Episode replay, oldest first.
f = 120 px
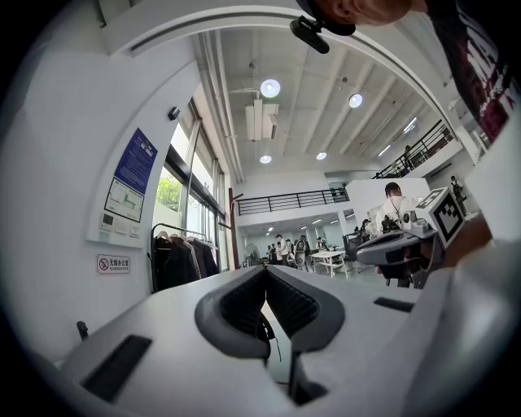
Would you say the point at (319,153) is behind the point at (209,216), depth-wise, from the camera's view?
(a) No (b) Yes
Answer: (b)
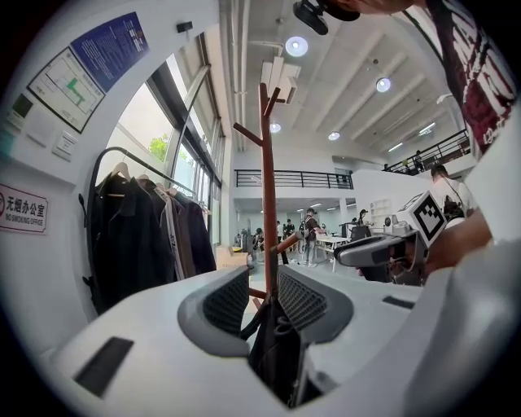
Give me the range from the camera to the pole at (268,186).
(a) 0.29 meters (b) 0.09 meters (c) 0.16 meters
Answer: (a)
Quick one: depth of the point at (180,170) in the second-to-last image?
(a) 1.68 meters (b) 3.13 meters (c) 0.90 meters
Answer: (a)
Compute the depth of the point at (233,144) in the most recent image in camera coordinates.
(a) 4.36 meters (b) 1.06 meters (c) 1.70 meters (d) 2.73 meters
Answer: (a)
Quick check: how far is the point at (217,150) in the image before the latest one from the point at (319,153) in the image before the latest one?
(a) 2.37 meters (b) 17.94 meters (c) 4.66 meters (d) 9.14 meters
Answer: (c)
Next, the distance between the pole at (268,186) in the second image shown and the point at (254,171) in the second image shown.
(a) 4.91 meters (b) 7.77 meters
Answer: (a)
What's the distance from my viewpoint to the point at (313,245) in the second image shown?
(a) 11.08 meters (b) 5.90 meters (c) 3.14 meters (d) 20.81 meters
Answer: (c)
